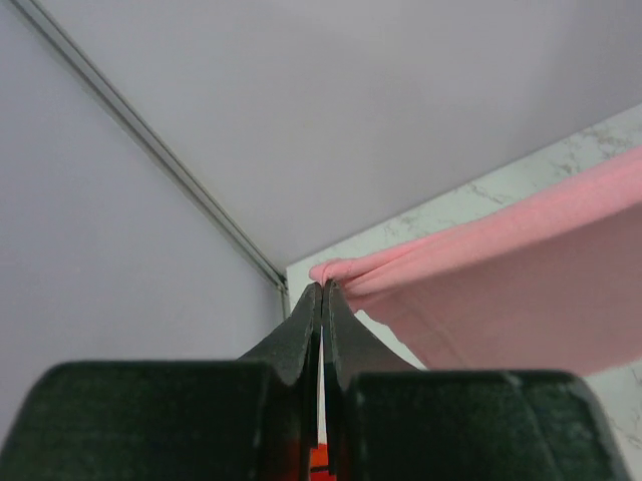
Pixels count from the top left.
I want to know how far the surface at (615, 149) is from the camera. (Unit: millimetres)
775 millimetres, roughly.
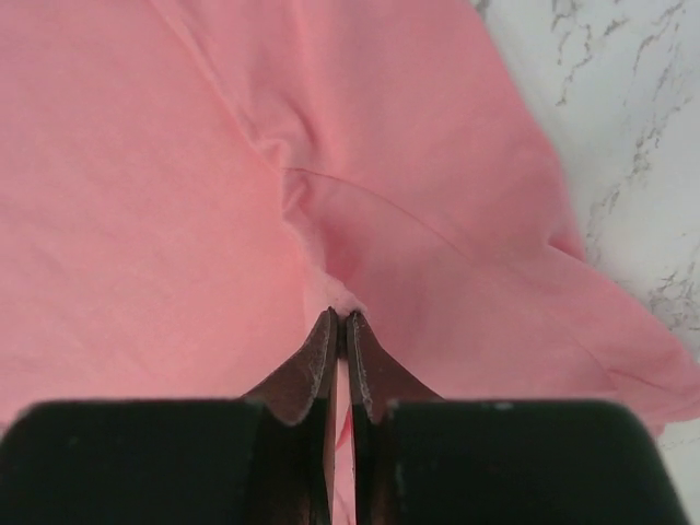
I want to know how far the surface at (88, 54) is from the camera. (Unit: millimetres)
168 millimetres, roughly.
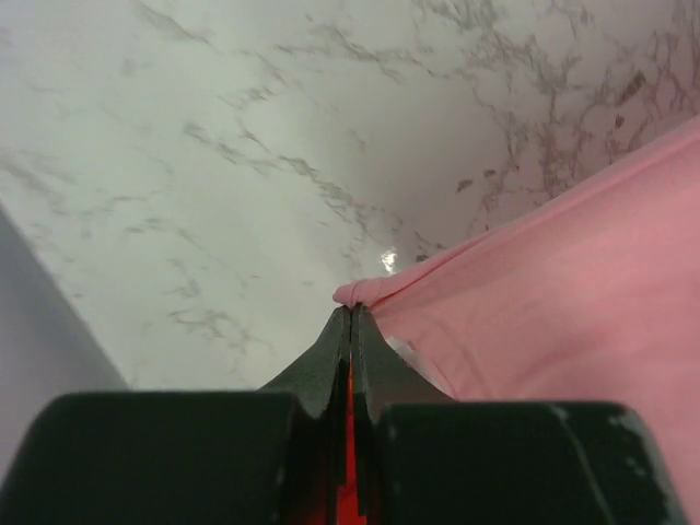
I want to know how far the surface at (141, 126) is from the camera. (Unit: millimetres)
353 millimetres, roughly.
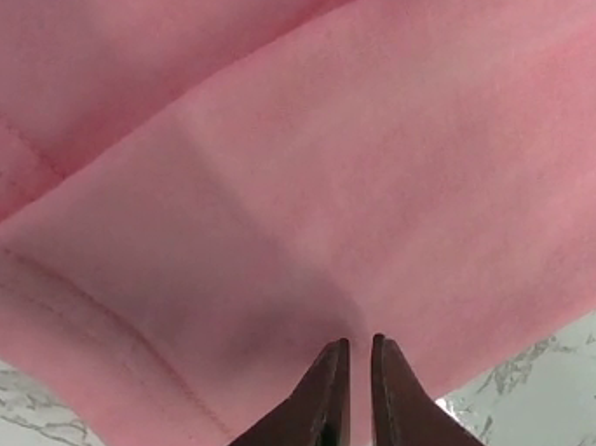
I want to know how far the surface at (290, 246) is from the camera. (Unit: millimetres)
141 millimetres, roughly.
